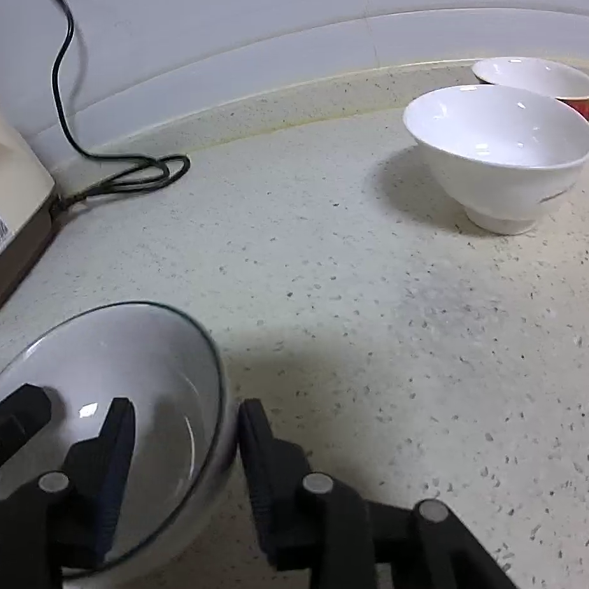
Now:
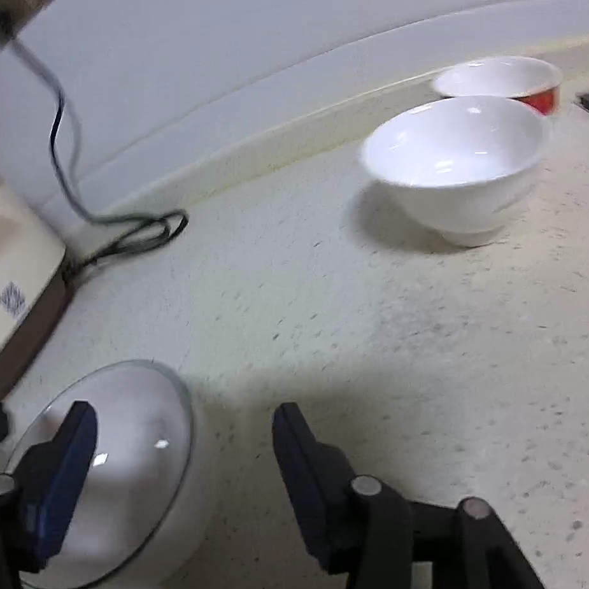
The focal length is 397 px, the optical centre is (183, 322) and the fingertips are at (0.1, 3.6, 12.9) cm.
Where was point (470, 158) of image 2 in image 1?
[508, 147]
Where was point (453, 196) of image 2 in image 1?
[498, 176]
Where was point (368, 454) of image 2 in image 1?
[394, 433]
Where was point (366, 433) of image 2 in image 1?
[392, 411]
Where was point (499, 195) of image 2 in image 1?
[543, 187]
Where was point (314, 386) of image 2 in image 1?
[334, 352]
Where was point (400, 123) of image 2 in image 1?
[442, 97]
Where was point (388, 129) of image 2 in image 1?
[430, 100]
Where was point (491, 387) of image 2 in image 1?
[521, 379]
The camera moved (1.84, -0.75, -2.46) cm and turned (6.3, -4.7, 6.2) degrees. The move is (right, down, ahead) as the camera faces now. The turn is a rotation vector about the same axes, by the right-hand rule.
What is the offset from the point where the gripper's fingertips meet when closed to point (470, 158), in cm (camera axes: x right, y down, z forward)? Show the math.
In image 1: (508, 147)
Lens distortion: too large to triangulate
Depth by eye ≈ 20.3 cm
Right of the camera ≈ 19.8 cm
Down from the camera ≈ -11.3 cm
From the fingertips = (right, down, depth) − fingertips = (19.8, -11.3, 20.3) − (0.1, 3.6, 12.9) = (19.7, -14.9, 7.4) cm
Between the fingers? no
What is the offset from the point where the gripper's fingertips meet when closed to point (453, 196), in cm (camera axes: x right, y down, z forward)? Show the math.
In image 1: (498, 176)
Lens distortion: too large to triangulate
Depth by eye ≈ 14.2 cm
Right of the camera ≈ 12.2 cm
Down from the camera ≈ -5.7 cm
From the fingertips = (right, down, depth) − fingertips = (12.2, -5.7, 14.2) − (0.1, 3.6, 12.9) = (12.1, -9.3, 1.3) cm
Between the fingers? no
